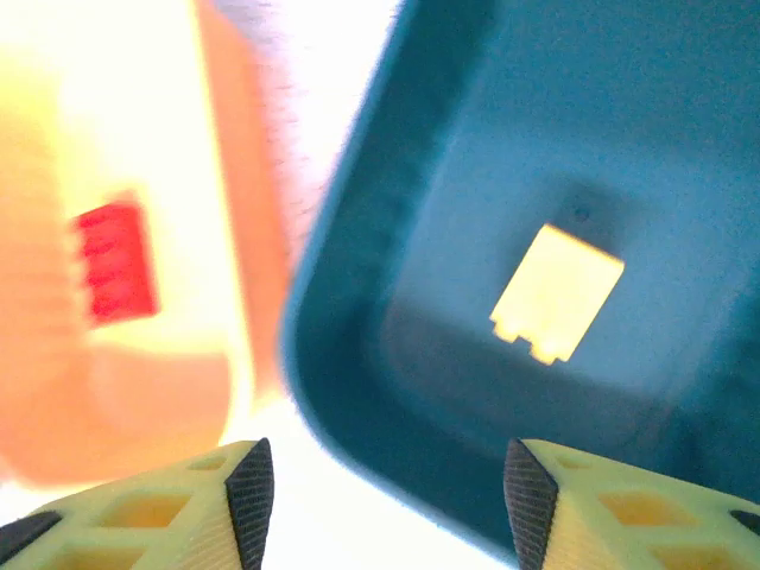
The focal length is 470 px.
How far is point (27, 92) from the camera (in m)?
0.270
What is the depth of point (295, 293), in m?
0.168
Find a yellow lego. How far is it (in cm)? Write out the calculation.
Pixel: (561, 285)
Edge pixels: (528, 341), (585, 243)
Span in the image = sqrt((585 - 528)**2 + (341 - 243)**2) = 113 px
True span ~ 4.1 cm
Depth = focal length * true span / span in the image = 470 * 4.1 / 113 = 17.1 cm
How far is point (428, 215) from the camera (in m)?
0.215
